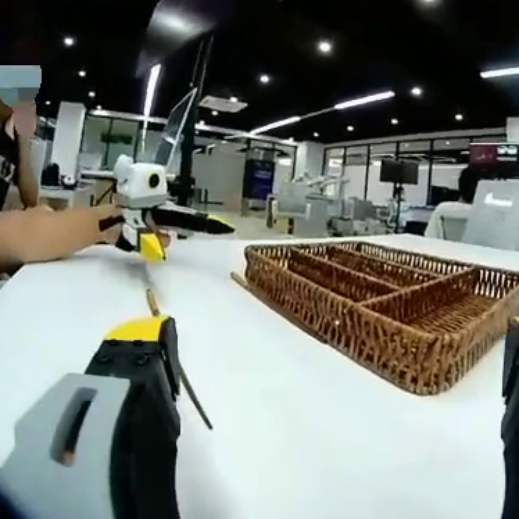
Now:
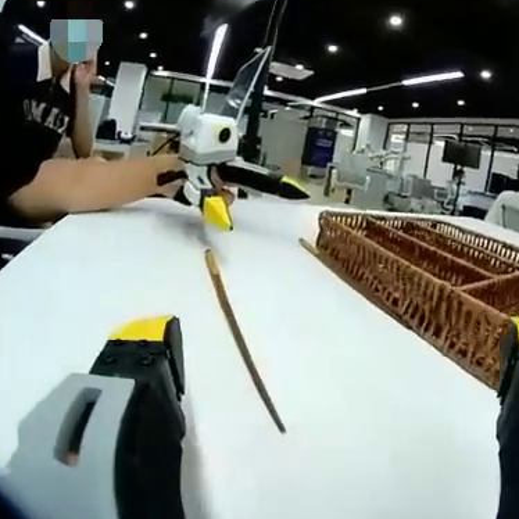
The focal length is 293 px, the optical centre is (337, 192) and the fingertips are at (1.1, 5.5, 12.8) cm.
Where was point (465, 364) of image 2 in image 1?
[374, 368]
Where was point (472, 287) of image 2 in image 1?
[376, 301]
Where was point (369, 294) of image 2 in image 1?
[291, 317]
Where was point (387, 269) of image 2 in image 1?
[301, 293]
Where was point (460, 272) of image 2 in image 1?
[373, 289]
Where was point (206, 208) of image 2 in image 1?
[142, 245]
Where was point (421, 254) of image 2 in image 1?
[338, 276]
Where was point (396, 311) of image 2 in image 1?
[312, 329]
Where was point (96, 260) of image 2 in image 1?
[55, 303]
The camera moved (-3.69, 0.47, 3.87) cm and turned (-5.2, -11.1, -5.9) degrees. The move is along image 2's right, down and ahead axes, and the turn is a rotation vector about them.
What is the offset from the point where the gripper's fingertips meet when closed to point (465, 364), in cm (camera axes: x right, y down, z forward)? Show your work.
Same point in image 1: (374, 368)
Lens distortion: too large to triangulate
Depth by eye: about 17.1 cm
Right of the camera: about 9.3 cm
Down from the camera: about 12.5 cm
From the fingertips = (right, down, depth) - fingertips = (9.3, 12.5, 17.1) - (1.1, 5.5, 12.8) = (8.2, 7.0, 4.3) cm
Between the fingers? no
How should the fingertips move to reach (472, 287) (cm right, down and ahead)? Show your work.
Same point in image 1: (376, 301)
Lens distortion: too large to triangulate
Depth by eye: about 21.7 cm
Right of the camera: about 11.3 cm
Down from the camera: about 8.0 cm
From the fingertips = (right, down, depth) - fingertips = (11.3, 8.0, 21.7) - (1.1, 5.5, 12.8) = (10.2, 2.5, 8.9) cm
Between the fingers? no
